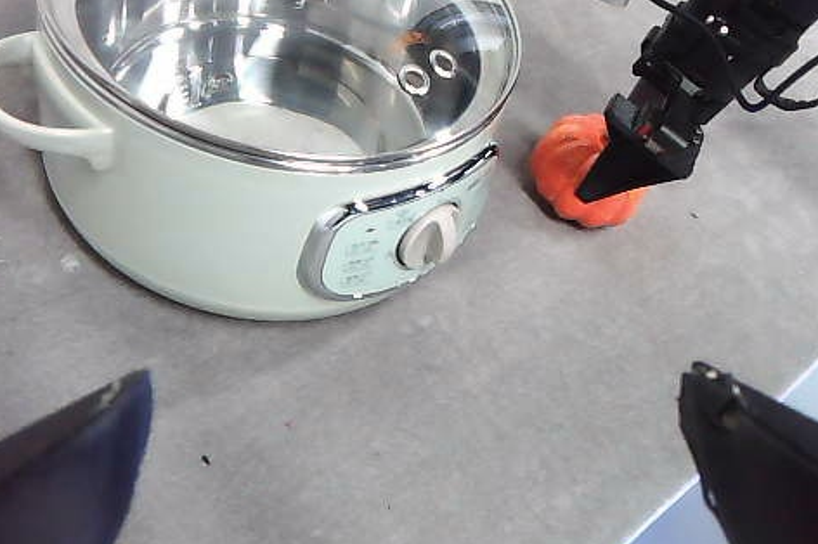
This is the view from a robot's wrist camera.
Placing a thin print of this photo face down on a lightbox and looking down through the paper, which side would the orange pumpkin appear on: right or left?
a. right
b. left
Answer:
b
Quick one: tapping the orange pumpkin to move it nearer the lid. right or left side, as seen in the image?
a. left
b. right
Answer:
b
If this photo were flipped upside down, would the orange pumpkin appear above the knob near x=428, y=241?
a. yes
b. no
Answer:
b
After turning the picture upside down, would the lid end up nearer the top edge than the knob?
a. yes
b. no
Answer:
b
